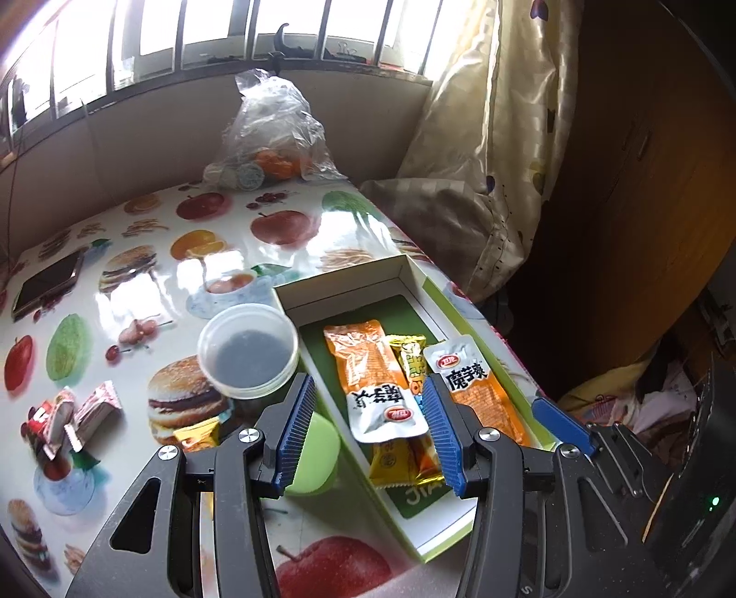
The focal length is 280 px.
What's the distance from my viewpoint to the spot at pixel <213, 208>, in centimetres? 36.7 cm.
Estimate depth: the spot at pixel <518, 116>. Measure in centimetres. 43.7 cm.
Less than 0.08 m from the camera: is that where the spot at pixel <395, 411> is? Nope.
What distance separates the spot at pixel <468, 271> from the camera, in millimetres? 601 mm.
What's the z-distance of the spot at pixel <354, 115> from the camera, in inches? 20.8 in.
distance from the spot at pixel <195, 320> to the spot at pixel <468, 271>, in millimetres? 543 mm.
